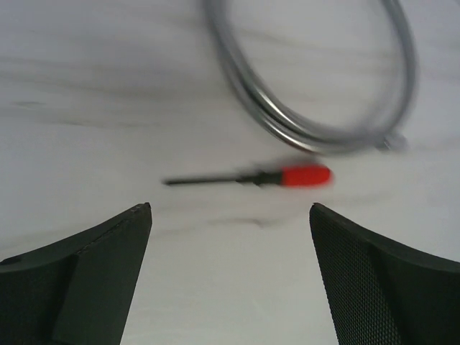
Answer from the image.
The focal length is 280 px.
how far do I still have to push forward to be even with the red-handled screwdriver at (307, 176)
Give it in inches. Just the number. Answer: 3.6
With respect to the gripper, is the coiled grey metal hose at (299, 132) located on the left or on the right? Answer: right
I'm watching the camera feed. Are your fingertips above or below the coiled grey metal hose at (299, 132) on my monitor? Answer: below
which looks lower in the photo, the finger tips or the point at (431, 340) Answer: the point at (431, 340)
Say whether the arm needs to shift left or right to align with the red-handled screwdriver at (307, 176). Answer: right
